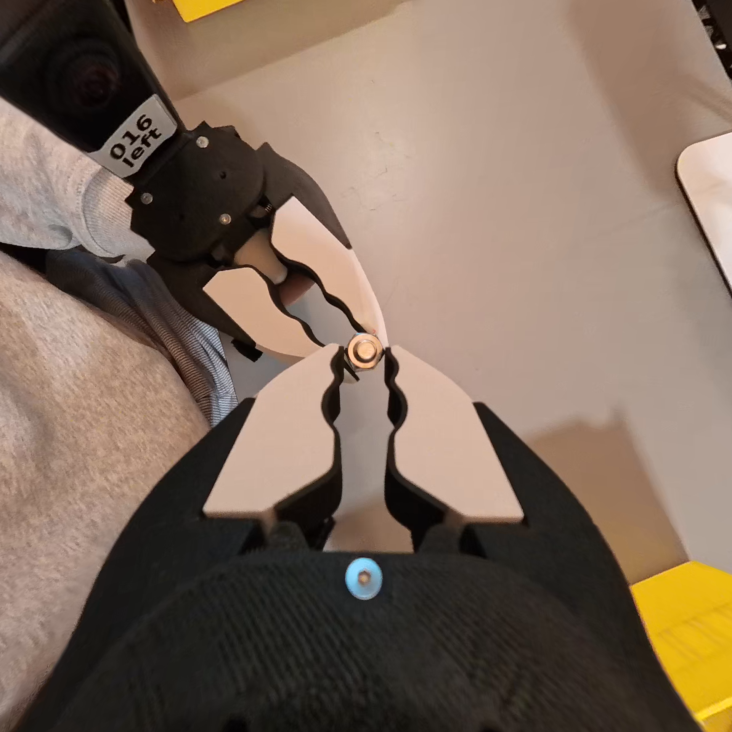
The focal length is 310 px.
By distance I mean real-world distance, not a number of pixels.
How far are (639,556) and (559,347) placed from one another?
0.20 m

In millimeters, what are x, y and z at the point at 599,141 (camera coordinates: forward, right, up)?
(314, 239, 230)

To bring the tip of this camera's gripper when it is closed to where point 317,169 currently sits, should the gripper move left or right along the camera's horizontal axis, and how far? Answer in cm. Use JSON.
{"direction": "left", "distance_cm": 4.7}

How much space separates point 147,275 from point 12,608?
31.1 centimetres

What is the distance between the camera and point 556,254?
0.30m

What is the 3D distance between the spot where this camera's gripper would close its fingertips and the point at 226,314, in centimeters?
7.6

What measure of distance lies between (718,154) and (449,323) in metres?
0.33

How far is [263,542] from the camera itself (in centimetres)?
6.4

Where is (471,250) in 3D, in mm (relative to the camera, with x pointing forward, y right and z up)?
(299, 102, 112)

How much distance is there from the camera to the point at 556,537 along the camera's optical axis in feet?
0.20

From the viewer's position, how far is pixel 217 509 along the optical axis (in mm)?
64

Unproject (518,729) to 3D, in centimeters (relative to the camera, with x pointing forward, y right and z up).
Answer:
(3.7, 1.8, -4.4)

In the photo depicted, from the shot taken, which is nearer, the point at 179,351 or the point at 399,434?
the point at 399,434

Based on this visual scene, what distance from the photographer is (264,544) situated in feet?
0.21

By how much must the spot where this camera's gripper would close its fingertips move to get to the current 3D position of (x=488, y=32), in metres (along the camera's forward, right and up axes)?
(0.179, 0.130, 0.345)

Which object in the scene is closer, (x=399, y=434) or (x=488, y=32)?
(x=399, y=434)

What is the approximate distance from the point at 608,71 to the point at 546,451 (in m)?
0.40

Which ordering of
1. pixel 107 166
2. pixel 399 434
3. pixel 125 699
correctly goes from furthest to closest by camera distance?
1. pixel 107 166
2. pixel 399 434
3. pixel 125 699

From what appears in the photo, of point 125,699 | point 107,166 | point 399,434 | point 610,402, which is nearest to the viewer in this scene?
point 125,699

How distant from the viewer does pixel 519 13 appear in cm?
32.8

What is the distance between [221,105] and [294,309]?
22.2cm

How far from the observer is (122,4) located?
843 mm

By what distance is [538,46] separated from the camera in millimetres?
324

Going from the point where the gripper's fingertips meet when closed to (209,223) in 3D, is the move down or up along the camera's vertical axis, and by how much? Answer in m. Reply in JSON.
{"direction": "up", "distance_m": 0.066}

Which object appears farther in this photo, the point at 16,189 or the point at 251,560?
the point at 16,189

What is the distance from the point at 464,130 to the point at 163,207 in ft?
0.99

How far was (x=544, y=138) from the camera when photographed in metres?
0.31
